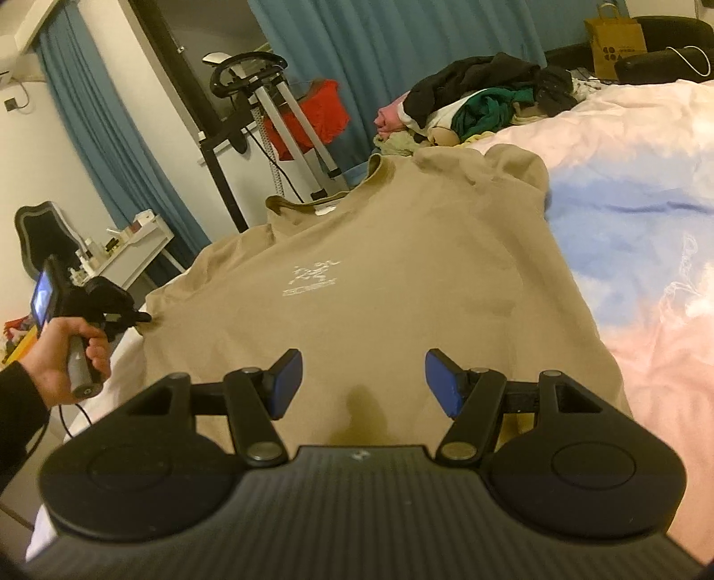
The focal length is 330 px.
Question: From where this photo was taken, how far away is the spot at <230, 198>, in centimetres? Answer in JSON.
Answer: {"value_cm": 105.4}

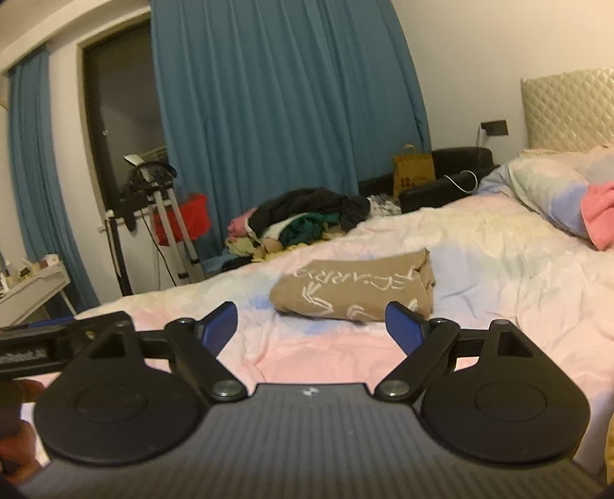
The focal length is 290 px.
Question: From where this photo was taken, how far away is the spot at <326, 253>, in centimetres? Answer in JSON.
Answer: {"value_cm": 69.9}

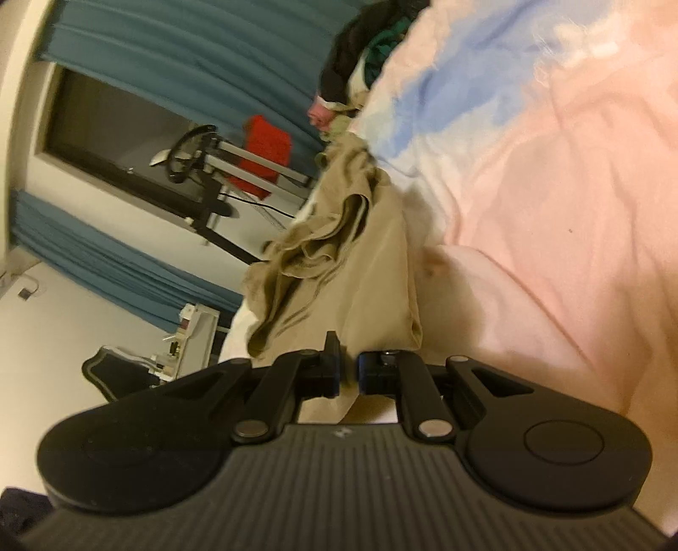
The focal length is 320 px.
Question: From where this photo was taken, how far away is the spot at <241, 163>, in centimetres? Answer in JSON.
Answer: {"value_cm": 113.2}

